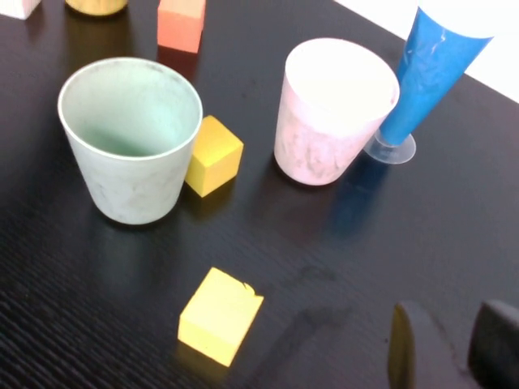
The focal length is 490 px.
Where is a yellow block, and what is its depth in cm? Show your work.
Location: (220, 314)
Endpoints: (198, 351), (237, 279)
Size in the image = √((237 - 198)² + (351 - 279)²) = 82 px
True size ≈ 5.1 cm
Distance = focal length × true size / size in the image = 490 × 5.1 / 82 = 30.5 cm
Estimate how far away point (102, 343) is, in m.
0.297
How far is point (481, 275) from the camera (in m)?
0.380
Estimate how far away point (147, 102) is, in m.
0.332
